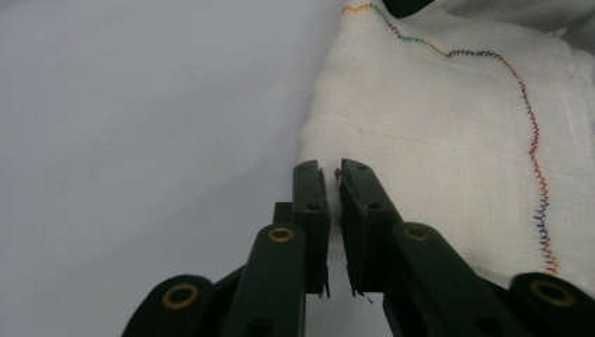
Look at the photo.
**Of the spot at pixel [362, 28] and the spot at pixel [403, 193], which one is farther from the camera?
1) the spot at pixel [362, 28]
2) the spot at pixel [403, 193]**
1)

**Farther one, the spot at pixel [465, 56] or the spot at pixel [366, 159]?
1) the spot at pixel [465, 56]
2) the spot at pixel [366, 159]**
1)

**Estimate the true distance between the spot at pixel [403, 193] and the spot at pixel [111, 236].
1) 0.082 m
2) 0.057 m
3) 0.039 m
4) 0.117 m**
4)

